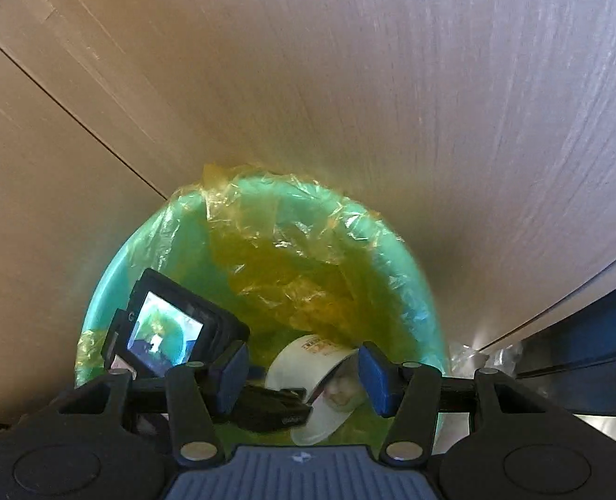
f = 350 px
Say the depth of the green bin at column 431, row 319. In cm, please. The green bin at column 431, row 319 has a depth from the camera of 23.2 centimetres.
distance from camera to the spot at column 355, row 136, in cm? The z-distance from the camera to the spot at column 355, row 136 is 20.2 centimetres.
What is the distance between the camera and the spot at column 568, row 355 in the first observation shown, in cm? From the look of it, the spot at column 568, row 355 in the first observation shown is 36.5 centimetres from the camera.
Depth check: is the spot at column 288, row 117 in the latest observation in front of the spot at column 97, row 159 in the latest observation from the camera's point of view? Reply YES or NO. YES
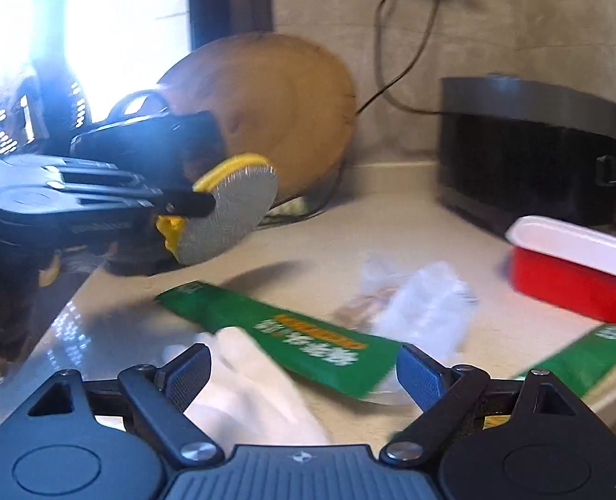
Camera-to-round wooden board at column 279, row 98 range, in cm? The picture puts the round wooden board at column 279, row 98 at a depth of 53.0 centimetres.
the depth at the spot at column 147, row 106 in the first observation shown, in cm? The spot at column 147, row 106 in the first observation shown has a depth from the camera of 26.4 centimetres.
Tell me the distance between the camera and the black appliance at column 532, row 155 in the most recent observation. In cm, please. The depth of the black appliance at column 532, row 155 in the most recent observation is 36.5 centimetres.
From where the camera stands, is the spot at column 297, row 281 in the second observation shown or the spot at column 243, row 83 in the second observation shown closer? Of the two, the spot at column 297, row 281 in the second observation shown and the spot at column 243, row 83 in the second observation shown, the one nearest the camera is the spot at column 297, row 281 in the second observation shown.
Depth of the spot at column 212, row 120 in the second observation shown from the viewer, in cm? The distance from the camera to the spot at column 212, row 120 in the second observation shown is 41.1 centimetres.
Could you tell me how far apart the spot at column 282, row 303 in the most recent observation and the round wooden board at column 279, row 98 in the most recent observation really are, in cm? The distance of the spot at column 282, row 303 in the most recent observation from the round wooden board at column 279, row 98 in the most recent observation is about 35.7 centimetres.
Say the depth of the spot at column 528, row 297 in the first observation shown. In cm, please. Measured from the camera, the spot at column 528, row 297 in the first observation shown is 26.9 centimetres away.
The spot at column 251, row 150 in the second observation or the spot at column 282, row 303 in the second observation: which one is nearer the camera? Between the spot at column 251, row 150 in the second observation and the spot at column 282, row 303 in the second observation, the one more in the foreground is the spot at column 282, row 303 in the second observation.
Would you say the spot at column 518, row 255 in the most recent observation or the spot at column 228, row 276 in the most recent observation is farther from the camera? Out of the spot at column 518, row 255 in the most recent observation and the spot at column 228, row 276 in the most recent observation, the one further from the camera is the spot at column 228, row 276 in the most recent observation.
